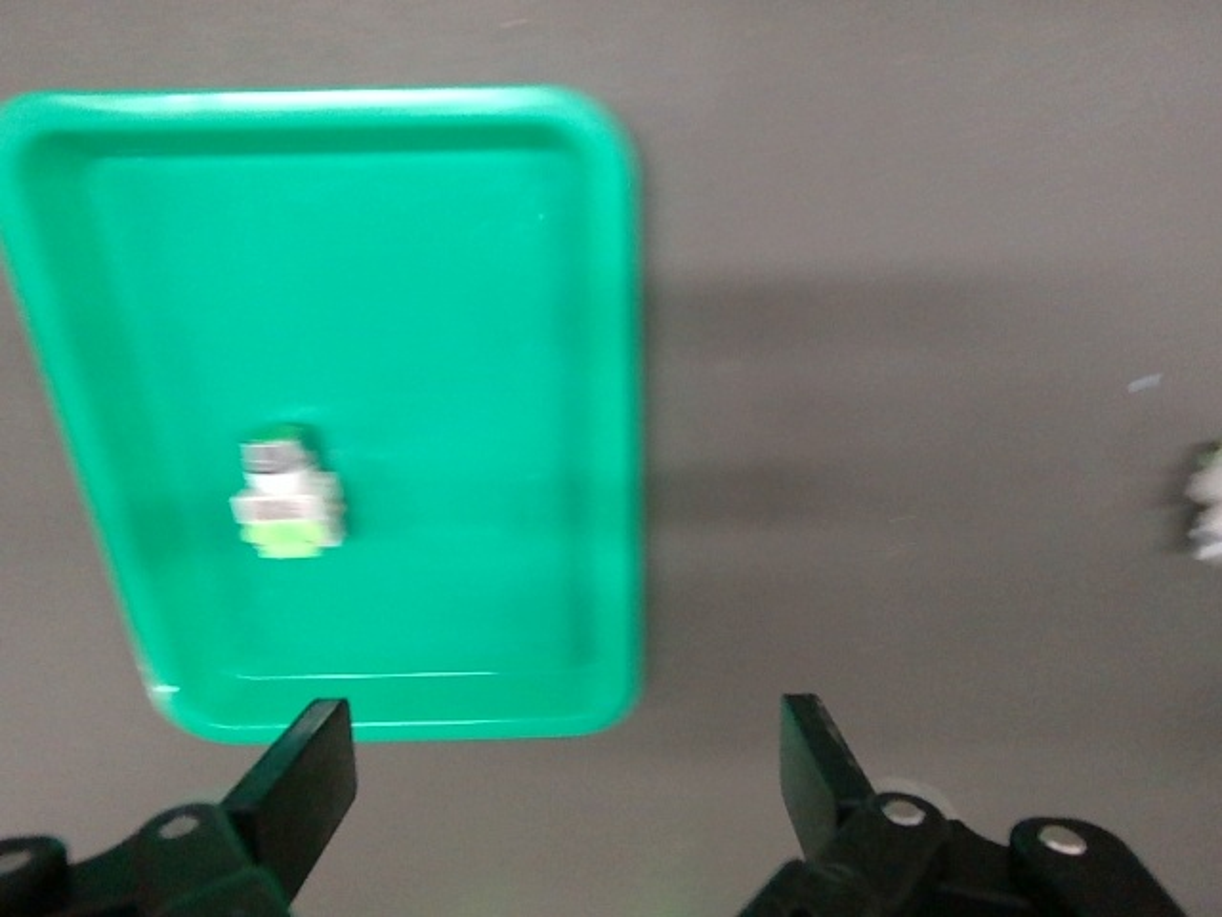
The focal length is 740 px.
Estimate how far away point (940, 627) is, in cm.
43.1
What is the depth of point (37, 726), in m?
0.445
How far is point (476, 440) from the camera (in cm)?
37.6
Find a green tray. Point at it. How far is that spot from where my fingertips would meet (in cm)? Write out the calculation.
Where the fingertips would meet: pixel (570, 746), depth ≈ 16.4 cm
Green tray: pixel (594, 383), depth ≈ 34.0 cm
Ahead = object depth − fingertip depth = 34.0 − 16.4 = 17.6 cm
Right of the fingertips ≈ 0.0 cm
Down from the fingertips ≈ -10.1 cm
Straight-line distance = √(ahead² + right² + down²) = √(17.6² + 0.0² + (-10.1)²) = 20.3 cm
